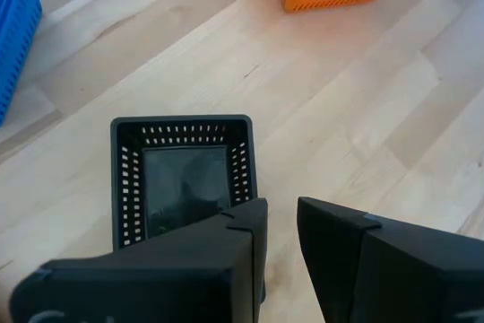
Q: Vertical offset of the blue basket located at column 0, row 21 w.r.t. gripper axis, tool frame. Reply in plain English.
A: 3.2 inches up.
Q: How much more must the gripper move forward for its fingers to be level with the blue basket located at column 0, row 21? Reply in plain English.
A: It's 5.6 inches.
Q: Still short of the black basket located at column 183, row 167 after the jaws advance 10 inches straight ahead? Yes or no?
A: no
Q: Where does the blue basket located at column 0, row 21 sit laterally compared with the fingertips? Reply in plain English.
A: Roughly 7.8 inches to the left.
